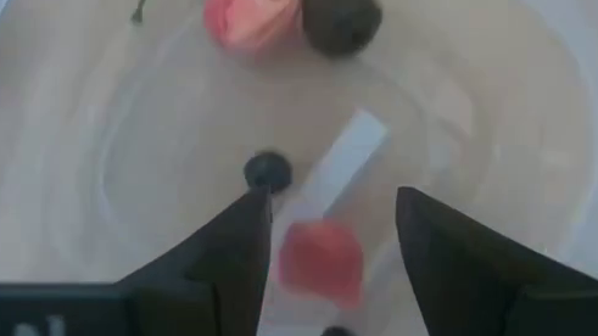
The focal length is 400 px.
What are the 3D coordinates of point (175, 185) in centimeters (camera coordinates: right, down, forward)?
(-4.6, 0.6, 14.5)

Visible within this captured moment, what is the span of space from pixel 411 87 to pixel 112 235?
12.2 centimetres

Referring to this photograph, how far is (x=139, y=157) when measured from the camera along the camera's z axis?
0.146m

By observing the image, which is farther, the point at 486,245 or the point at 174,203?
the point at 174,203

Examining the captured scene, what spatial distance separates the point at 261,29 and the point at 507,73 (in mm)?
82

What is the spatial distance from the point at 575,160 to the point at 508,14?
0.174 ft

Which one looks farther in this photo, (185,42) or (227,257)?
(185,42)

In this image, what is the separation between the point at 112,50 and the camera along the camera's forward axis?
0.145 metres

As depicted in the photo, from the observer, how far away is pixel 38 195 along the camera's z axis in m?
0.153

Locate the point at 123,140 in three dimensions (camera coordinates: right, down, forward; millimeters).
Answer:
(-66, -10, 147)

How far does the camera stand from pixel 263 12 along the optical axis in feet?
0.370

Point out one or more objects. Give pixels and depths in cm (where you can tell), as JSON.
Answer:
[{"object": "red berry", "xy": [319, 259]}, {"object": "small dark ball", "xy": [267, 169], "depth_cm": 13.6}, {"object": "white strip", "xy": [337, 162], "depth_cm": 13.8}, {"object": "pink berry", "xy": [253, 4], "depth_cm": 11.2}]

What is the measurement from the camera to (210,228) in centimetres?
8.0

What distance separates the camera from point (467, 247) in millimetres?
71

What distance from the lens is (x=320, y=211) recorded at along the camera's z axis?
5.46 inches

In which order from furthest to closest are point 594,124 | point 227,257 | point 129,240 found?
1. point 129,240
2. point 594,124
3. point 227,257

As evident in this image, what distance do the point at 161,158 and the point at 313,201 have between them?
0.192ft

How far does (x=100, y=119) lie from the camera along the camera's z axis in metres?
0.148
